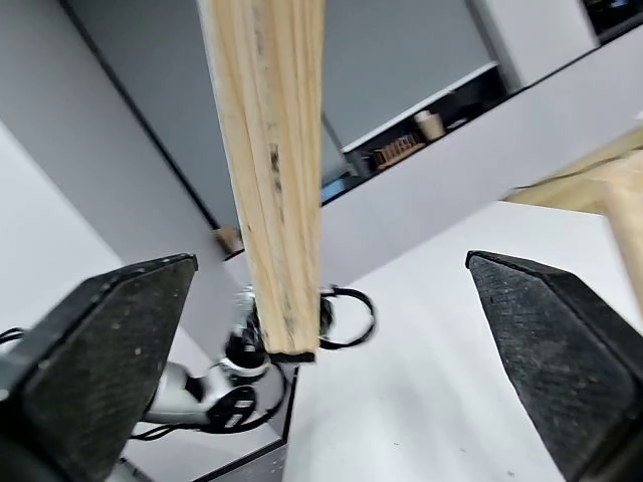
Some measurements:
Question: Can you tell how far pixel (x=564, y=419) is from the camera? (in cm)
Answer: Approx. 6.1 centimeters

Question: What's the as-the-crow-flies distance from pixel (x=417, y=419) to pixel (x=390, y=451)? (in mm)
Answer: Approx. 54 millimeters

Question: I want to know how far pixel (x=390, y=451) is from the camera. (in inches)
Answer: Approx. 15.3 inches

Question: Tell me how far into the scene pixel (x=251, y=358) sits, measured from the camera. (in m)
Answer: Approx. 0.409 meters

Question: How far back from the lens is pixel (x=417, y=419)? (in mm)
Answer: Approx. 408 millimeters

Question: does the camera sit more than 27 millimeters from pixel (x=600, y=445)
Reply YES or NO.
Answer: YES

